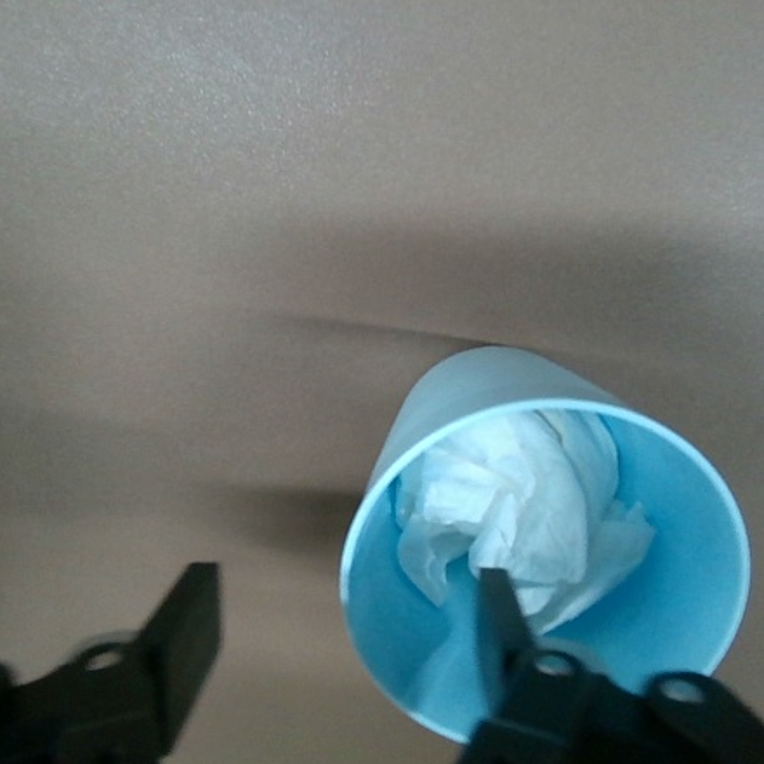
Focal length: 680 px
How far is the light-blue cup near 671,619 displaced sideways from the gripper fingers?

For the light-blue cup near 671,619: 0.070 metres to the right.

